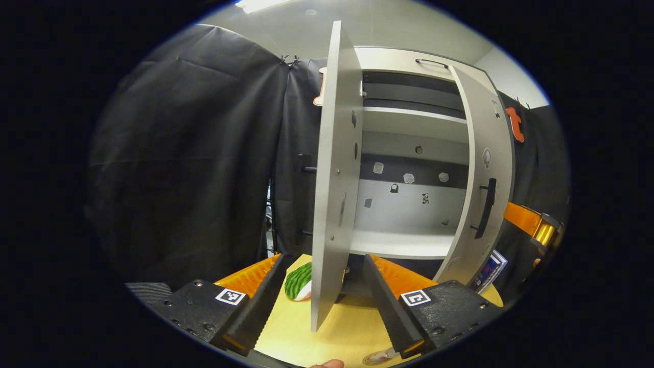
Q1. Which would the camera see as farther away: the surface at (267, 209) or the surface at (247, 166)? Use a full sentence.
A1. Ranking the surface at (267, 209) and the surface at (247, 166) by depth, the farther comes out as the surface at (267, 209).

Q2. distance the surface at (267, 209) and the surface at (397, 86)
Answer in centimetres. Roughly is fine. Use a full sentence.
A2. Measured in 3D, the distance from the surface at (267, 209) to the surface at (397, 86) is 86 centimetres.

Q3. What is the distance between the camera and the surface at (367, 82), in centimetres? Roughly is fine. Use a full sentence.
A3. The camera sees the surface at (367, 82) at a depth of 47 centimetres.

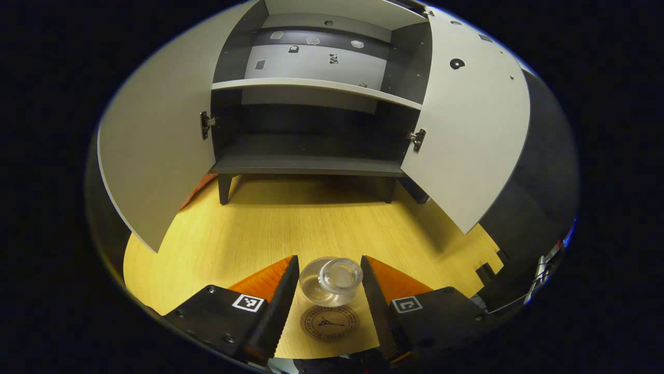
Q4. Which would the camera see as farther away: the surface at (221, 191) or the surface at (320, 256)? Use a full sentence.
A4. Ranking the surface at (221, 191) and the surface at (320, 256) by depth, the farther comes out as the surface at (221, 191).

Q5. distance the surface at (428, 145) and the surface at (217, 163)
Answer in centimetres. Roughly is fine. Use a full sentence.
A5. Measured in 3D, the distance from the surface at (428, 145) to the surface at (217, 163) is 46 centimetres.

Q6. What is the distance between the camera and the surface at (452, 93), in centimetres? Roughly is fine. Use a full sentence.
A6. The camera sees the surface at (452, 93) at a depth of 21 centimetres.

